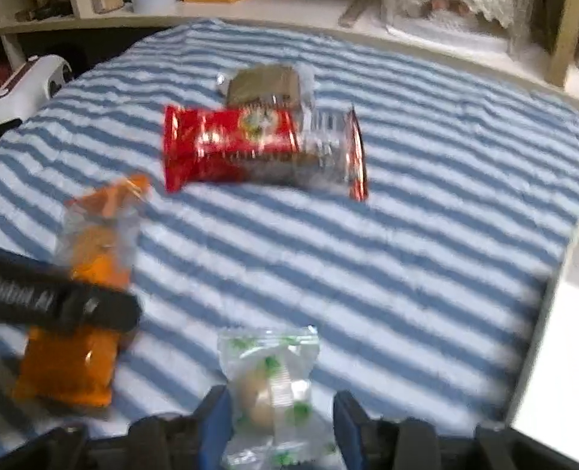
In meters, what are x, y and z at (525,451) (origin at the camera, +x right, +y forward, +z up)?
(0.048, 0.073, -0.042)

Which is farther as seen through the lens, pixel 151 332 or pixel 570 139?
pixel 570 139

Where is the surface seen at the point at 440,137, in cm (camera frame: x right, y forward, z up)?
(10.9, 30.6, 7.3)

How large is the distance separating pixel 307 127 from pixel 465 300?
0.455 feet

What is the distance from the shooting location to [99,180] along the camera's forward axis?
298 millimetres

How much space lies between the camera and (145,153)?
311 millimetres

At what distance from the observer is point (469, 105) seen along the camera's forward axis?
335mm

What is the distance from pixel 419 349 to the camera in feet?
0.679

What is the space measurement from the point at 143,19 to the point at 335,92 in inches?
15.54

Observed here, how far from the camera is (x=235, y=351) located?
0.142 m

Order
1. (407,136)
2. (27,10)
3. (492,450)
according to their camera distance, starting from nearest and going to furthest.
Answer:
(492,450)
(407,136)
(27,10)

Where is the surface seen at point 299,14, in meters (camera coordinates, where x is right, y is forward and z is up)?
(0.013, 0.498, 0.272)

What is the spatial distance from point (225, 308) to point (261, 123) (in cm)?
11.8

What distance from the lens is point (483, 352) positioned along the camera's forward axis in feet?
0.668

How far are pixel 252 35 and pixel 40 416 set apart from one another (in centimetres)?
41.2

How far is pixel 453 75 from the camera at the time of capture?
0.372 metres

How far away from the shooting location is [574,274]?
216 millimetres

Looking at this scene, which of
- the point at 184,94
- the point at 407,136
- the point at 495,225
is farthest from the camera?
the point at 184,94

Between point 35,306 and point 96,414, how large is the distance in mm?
76

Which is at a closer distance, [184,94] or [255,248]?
[255,248]

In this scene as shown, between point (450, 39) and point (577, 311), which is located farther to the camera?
point (450, 39)

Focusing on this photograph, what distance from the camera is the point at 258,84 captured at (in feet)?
1.028

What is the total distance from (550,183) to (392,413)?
7.92 inches
